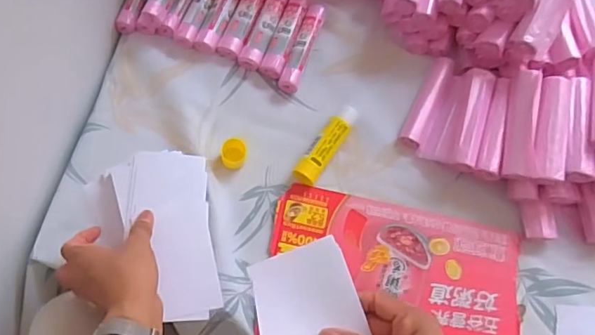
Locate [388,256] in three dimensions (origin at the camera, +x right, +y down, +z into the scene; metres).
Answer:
(0.101, 0.100, 0.590)

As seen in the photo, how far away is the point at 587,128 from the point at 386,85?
223 mm

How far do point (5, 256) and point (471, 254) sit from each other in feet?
1.732

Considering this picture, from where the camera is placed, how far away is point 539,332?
1.913ft

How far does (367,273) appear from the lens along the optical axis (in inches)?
22.90

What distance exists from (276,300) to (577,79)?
1.420ft

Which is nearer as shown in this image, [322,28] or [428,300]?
[428,300]

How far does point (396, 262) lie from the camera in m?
0.589

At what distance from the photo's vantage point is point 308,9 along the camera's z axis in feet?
2.164

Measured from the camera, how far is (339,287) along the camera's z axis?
446mm

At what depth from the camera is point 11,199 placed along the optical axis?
0.559m

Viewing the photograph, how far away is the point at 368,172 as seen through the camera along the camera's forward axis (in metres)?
0.630

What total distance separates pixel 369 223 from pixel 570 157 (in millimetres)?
231

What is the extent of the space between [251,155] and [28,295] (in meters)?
0.304

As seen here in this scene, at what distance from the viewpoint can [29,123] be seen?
0.561 metres

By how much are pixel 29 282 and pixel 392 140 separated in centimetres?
45.5

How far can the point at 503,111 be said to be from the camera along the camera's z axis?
0.605 m

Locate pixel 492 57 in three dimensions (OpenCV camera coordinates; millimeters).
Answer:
(234, -133, 631)

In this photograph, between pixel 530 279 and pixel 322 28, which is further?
pixel 322 28

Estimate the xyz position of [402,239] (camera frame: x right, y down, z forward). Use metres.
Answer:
(0.118, 0.082, 0.597)
